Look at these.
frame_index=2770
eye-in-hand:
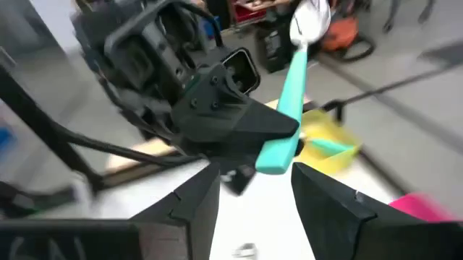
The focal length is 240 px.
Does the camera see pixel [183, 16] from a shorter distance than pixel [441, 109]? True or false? True
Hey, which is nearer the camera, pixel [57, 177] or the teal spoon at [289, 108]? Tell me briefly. The teal spoon at [289, 108].
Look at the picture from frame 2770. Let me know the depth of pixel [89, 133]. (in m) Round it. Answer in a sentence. The camera is 2.7 m from pixel [89, 133].
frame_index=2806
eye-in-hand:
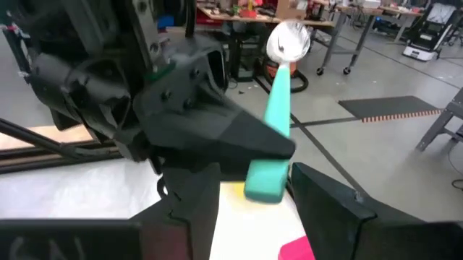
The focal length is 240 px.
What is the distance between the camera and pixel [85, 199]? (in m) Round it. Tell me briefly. Around 0.5 m.
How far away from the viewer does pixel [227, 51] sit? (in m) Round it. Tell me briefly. 2.9 m from the camera.
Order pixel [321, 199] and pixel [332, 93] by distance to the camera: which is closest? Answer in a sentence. The nearer one is pixel [321, 199].
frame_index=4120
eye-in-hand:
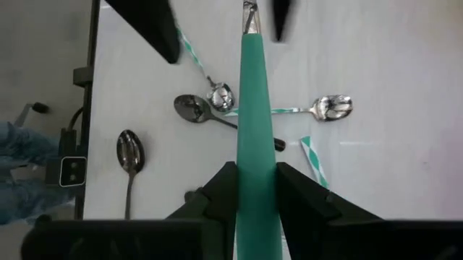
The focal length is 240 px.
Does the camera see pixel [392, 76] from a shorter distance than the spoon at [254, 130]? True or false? False
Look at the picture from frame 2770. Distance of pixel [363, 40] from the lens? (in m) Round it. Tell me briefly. Approximately 3.1 m.
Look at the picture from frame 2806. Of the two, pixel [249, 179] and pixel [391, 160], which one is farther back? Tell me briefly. pixel [391, 160]
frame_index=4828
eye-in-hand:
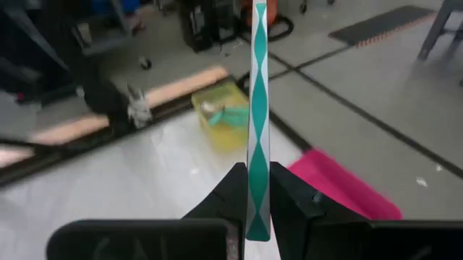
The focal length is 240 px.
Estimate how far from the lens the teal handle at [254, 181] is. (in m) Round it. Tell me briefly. Depth: 0.1 m.
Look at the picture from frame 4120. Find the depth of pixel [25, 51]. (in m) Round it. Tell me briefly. About 1.4 m from the camera.
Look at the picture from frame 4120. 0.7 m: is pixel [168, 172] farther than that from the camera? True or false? False
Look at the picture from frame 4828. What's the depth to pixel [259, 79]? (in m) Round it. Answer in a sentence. Its depth is about 0.1 m.
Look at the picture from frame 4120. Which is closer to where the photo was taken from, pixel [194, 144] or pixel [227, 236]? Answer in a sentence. The closer one is pixel [227, 236].
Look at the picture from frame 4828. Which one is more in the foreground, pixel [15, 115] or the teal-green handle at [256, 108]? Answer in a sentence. The teal-green handle at [256, 108] is closest.
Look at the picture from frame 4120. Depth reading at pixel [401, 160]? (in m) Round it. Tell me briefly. About 0.3 m from the camera.
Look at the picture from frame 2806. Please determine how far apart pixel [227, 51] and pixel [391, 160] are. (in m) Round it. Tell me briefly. approx 2.1 m
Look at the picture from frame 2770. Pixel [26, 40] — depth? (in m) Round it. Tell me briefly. About 4.2 m from the camera.
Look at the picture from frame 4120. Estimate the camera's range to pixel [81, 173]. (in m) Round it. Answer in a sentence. Pixel [81, 173] sits about 0.4 m away.
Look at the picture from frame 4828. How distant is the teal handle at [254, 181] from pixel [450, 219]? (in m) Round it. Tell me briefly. About 1.7 m.
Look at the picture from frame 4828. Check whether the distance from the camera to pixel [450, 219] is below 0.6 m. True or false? False
